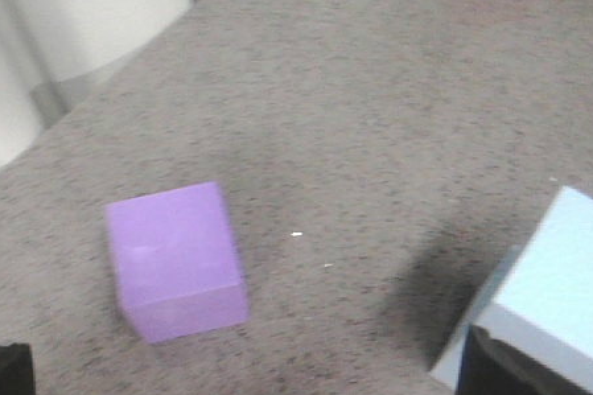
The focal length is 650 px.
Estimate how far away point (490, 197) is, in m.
0.39
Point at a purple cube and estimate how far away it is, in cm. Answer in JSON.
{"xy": [174, 255], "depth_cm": 31.5}
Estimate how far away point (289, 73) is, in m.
0.44
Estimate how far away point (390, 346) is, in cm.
35.1
